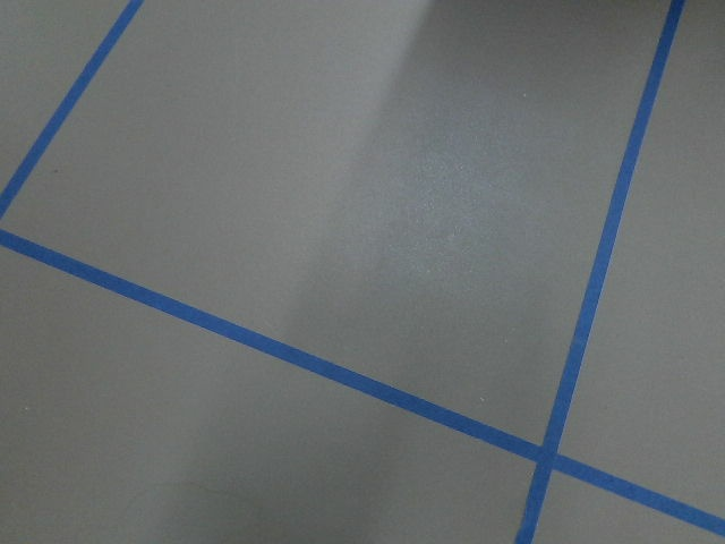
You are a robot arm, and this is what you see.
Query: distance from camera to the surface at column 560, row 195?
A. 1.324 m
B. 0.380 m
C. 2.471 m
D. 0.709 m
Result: B
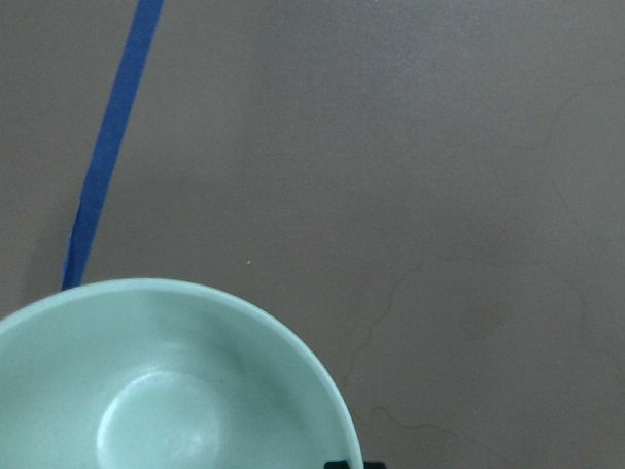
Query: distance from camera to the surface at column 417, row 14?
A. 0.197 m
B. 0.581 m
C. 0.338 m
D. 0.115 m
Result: A
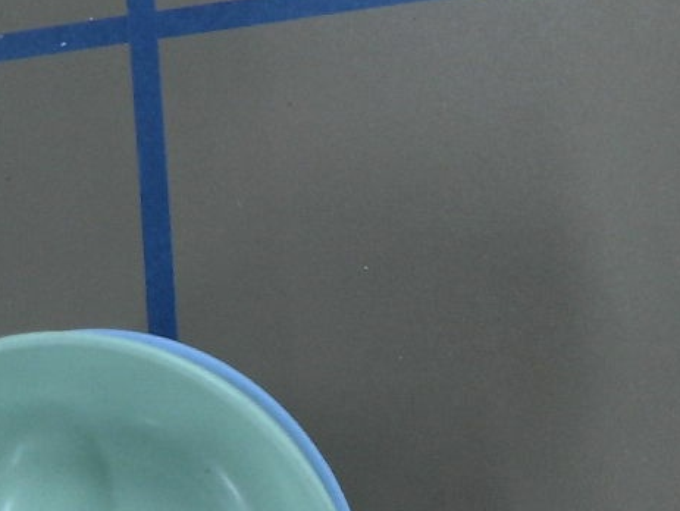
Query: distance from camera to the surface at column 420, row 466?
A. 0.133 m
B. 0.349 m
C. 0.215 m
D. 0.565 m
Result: C
